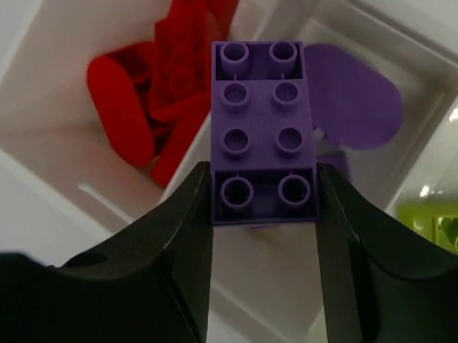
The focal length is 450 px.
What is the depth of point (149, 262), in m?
0.07
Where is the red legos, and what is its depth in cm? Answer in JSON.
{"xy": [167, 93], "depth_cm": 21.5}
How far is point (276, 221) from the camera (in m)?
0.13
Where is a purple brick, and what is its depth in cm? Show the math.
Pixel: (264, 126)
Edge pixels: (212, 133), (312, 131)
Size in pixels = √((312 − 212)² + (133 − 131)²) = 100 px
Actual size ≈ 3.1 cm
Depth = focal length × actual size / size in pixels = 450 × 3.1 / 100 = 13.9 cm
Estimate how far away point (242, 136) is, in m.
0.14
